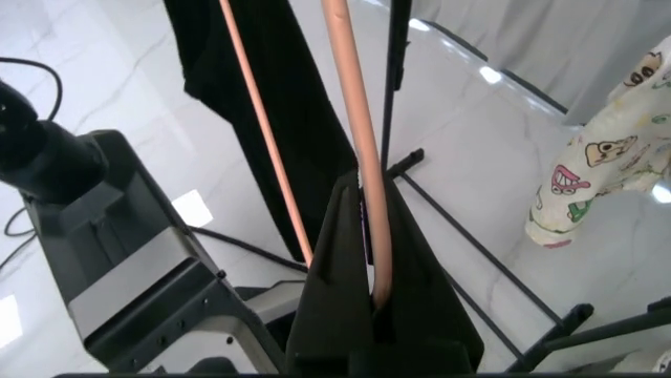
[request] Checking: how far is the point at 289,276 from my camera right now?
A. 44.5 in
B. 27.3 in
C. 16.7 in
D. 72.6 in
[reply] A
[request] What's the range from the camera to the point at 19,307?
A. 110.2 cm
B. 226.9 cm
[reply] A
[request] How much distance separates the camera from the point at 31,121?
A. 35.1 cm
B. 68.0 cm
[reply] A
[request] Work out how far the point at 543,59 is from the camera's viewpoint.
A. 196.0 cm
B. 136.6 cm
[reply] B
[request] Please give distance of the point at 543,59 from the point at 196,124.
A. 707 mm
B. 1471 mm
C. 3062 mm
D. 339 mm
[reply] B
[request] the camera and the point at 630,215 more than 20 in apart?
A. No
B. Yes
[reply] B
